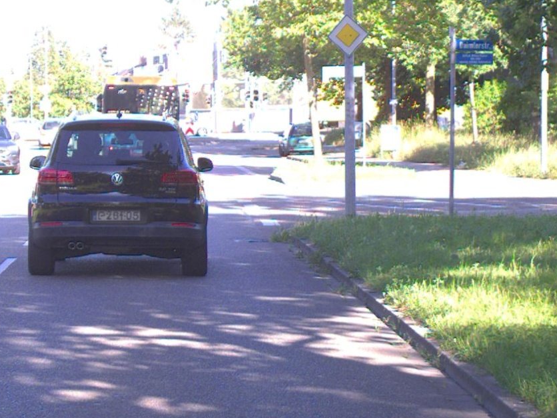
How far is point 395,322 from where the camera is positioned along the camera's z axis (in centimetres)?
1816

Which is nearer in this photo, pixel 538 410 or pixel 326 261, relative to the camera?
pixel 538 410

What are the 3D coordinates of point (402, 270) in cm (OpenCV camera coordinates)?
(114, 56, 2113)

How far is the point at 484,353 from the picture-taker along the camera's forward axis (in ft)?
46.6

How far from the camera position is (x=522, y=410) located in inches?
473

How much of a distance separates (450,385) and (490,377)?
0.49 metres

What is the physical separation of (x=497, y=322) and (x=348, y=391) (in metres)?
2.25

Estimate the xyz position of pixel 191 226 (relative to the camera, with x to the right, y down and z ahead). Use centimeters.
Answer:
(-84, 16, 2194)

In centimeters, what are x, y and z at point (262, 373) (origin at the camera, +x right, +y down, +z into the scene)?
(-10, 103, 1442)

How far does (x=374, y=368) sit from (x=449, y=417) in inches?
94.5

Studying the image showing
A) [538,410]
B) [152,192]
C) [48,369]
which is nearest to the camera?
[538,410]

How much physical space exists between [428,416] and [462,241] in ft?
43.7

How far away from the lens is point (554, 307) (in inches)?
654

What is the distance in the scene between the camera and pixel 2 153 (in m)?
67.8

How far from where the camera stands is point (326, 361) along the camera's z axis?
15.2 metres

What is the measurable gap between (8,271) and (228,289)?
10.2ft

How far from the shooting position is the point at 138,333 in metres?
17.0

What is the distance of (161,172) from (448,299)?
5340 millimetres

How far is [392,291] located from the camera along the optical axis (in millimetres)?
20333

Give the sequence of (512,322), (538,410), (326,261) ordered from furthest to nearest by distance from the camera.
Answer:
1. (326,261)
2. (512,322)
3. (538,410)

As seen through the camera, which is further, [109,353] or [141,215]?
[141,215]

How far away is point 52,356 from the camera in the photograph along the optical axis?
15.3 m

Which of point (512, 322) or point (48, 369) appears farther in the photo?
point (512, 322)
